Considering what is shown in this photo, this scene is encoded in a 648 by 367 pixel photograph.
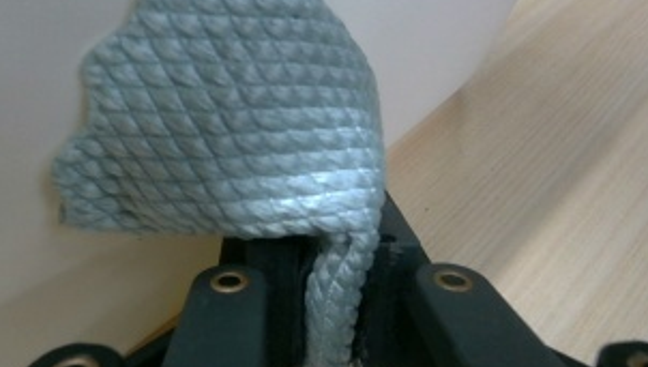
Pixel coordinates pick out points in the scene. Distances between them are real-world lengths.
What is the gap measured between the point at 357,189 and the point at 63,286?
0.057m

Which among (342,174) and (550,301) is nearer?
(342,174)

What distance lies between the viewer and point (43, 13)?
0.052 m

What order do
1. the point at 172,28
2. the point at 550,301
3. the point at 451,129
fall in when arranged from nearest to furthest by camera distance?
the point at 172,28
the point at 550,301
the point at 451,129

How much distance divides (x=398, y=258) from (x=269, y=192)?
0.080ft

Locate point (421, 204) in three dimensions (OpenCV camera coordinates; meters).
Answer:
(0.035, 0.008, 0.175)

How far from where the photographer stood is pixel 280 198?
7.7cm

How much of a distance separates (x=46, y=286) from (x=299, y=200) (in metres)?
0.048

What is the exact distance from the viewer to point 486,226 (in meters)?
0.173

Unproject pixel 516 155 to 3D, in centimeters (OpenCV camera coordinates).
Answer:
(7.5, -1.1, 19.3)

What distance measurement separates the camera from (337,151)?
0.079m

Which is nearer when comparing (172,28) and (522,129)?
(172,28)

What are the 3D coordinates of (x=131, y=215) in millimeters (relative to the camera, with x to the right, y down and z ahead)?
(-32, 5, 75)

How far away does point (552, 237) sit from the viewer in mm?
174

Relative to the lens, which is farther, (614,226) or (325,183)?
(614,226)

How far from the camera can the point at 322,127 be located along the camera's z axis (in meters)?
0.077

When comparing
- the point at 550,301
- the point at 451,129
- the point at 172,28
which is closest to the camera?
the point at 172,28

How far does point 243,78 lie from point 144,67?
0.57 inches

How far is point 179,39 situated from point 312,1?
2.1 centimetres

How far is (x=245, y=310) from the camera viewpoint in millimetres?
64

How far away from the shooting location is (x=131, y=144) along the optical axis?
68 mm

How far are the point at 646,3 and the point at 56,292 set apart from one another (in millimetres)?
307

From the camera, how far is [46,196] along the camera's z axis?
6.8cm
